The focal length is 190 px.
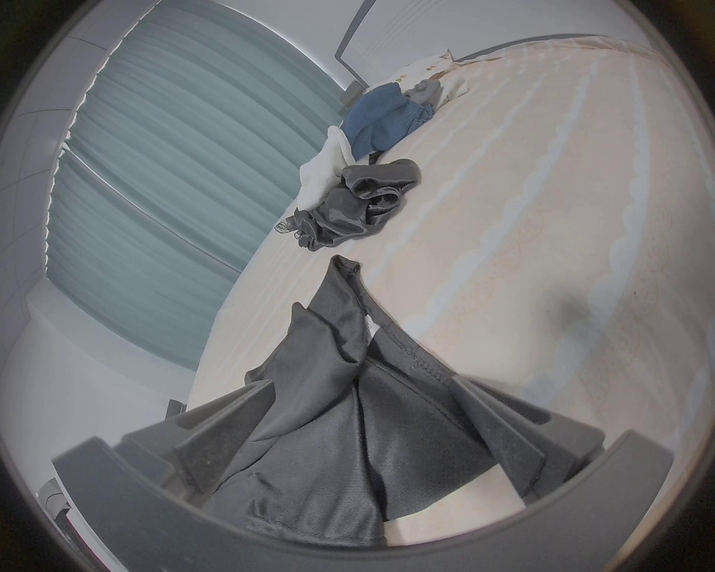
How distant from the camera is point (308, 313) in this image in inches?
7.87

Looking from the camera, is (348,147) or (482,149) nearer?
(482,149)

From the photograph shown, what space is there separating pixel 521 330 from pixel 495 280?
33 mm

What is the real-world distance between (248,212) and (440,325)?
164.4cm

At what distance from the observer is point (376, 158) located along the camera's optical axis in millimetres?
362

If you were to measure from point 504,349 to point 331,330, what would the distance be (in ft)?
0.412

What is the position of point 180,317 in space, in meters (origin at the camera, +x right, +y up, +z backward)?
(-1.785, -0.315, -1.521)

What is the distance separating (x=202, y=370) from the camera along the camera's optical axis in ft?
2.396

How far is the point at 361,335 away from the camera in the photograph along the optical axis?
13.8 cm

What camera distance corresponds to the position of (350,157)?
0.993 ft

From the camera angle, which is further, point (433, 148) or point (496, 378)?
point (433, 148)

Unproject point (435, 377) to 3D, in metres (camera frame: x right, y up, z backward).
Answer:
(0.043, -0.050, -0.095)

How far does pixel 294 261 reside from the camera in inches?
15.32

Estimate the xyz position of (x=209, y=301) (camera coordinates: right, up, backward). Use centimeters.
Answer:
(-140.9, -14.5, -157.0)

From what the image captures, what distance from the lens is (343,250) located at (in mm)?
250

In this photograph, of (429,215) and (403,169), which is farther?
(403,169)

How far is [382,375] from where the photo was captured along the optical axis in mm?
112

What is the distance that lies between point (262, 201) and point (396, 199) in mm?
1494

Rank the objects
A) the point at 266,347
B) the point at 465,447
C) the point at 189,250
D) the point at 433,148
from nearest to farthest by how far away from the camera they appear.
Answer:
1. the point at 465,447
2. the point at 433,148
3. the point at 266,347
4. the point at 189,250

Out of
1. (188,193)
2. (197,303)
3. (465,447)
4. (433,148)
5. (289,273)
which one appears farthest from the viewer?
(197,303)

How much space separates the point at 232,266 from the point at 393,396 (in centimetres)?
180.2

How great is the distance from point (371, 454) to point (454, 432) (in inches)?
1.79

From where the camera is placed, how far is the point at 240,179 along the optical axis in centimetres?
119.8
